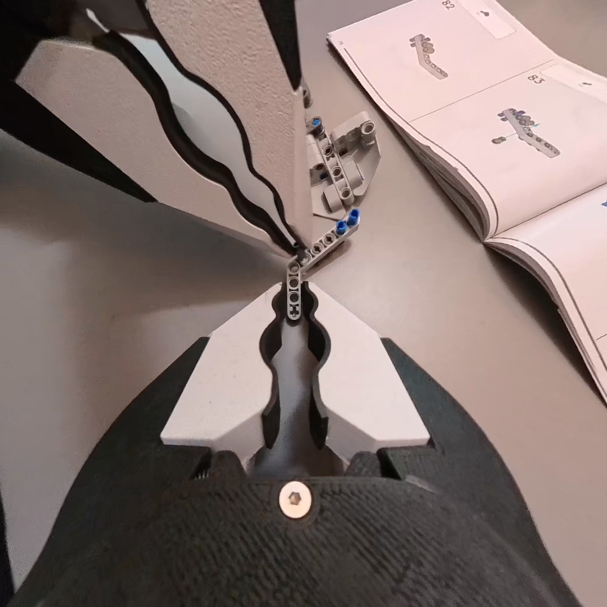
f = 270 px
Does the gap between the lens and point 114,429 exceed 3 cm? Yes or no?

yes

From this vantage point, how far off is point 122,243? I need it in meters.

0.17 m

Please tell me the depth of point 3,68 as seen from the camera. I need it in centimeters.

7 cm

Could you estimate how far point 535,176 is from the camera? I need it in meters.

0.15 m

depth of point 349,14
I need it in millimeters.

221 mm

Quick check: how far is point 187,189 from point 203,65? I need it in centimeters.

4 cm

